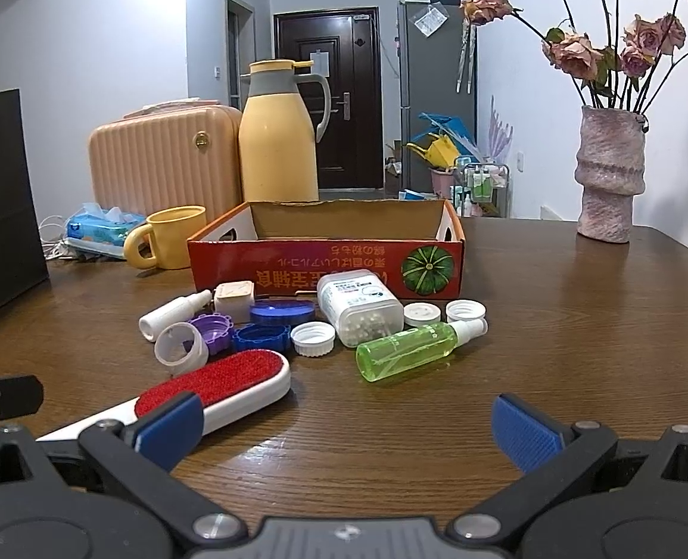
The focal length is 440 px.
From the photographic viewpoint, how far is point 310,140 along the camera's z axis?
0.770 metres

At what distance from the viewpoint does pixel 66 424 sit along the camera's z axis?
0.307 meters

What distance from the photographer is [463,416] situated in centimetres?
31.5

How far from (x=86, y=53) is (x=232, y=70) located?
1.414 metres

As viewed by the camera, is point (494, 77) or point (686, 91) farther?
point (494, 77)

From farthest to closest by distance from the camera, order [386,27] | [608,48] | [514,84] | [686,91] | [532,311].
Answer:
[386,27]
[514,84]
[686,91]
[608,48]
[532,311]

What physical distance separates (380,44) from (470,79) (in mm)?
1926

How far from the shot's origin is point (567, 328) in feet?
1.415

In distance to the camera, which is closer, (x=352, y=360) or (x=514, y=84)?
(x=352, y=360)

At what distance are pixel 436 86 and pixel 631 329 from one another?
3007mm

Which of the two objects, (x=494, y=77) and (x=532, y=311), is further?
(x=494, y=77)

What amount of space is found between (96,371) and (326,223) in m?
0.443

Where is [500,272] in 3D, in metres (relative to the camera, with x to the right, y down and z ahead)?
(0.213, -0.010, 0.582)

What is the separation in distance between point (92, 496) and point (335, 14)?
5.264m

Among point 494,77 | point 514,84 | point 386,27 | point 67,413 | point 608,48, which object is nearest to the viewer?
point 67,413

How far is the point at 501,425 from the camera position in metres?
0.124

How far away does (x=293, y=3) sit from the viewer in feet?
14.223

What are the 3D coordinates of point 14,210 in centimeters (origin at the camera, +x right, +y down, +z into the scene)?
(-52.5, -11.4, 55.8)

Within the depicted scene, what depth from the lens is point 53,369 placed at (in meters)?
0.386

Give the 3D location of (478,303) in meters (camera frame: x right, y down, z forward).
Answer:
(0.143, 0.025, 0.459)

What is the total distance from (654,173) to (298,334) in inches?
35.05

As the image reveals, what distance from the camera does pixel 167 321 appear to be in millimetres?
441

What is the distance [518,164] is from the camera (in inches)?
80.12
